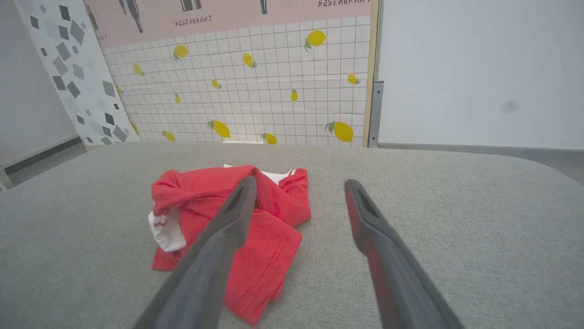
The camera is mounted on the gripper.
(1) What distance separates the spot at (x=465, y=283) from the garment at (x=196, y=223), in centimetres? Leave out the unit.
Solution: 24.6
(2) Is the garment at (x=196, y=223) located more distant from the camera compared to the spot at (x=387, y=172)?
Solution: no
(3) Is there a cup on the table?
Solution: No, there is no cup on the table.
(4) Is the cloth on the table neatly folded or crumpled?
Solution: Loosely crumpled
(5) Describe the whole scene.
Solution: A red and white piece of fabric lies in a heap on a grey surface, with two dark gripper fingers reaching in from the bottom of the view. Behind it are a panel with a grid and yellow lemons, a plain white panel to the right, and a white panel with grey diamond shapes to the left.
